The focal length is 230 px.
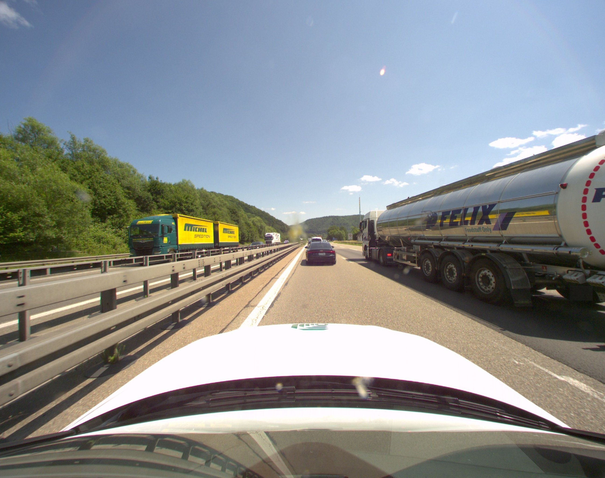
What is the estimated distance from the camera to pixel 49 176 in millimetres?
18977

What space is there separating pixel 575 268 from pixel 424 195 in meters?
6.09

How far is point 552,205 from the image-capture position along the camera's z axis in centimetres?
395

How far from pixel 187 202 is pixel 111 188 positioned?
15.9m

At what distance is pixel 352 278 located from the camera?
8783mm

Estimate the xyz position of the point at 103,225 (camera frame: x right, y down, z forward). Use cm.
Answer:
(-2607, -154, 2903)

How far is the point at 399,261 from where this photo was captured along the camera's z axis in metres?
10.5

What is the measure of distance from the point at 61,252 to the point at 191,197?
32.1 meters

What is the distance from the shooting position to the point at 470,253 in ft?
19.6

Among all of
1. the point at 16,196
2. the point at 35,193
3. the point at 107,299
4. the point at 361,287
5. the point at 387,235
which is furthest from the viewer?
the point at 35,193

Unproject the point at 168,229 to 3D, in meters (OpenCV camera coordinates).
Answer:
(-12.15, -0.72, 19.89)

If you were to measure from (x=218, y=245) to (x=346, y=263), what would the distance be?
19572 mm

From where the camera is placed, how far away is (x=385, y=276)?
30.0ft

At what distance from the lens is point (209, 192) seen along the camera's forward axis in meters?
67.7

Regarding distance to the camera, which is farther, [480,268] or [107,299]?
[480,268]

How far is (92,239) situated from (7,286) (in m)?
33.0

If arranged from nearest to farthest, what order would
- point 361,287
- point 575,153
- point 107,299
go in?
point 107,299 < point 575,153 < point 361,287

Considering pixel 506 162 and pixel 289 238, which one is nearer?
pixel 506 162

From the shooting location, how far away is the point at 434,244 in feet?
25.8

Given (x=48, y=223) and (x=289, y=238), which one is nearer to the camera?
(x=48, y=223)

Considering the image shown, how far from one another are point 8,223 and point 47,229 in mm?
4251

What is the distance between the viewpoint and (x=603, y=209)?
131 inches

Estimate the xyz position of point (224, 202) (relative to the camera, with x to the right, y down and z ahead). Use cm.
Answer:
(-2682, -1143, 7376)
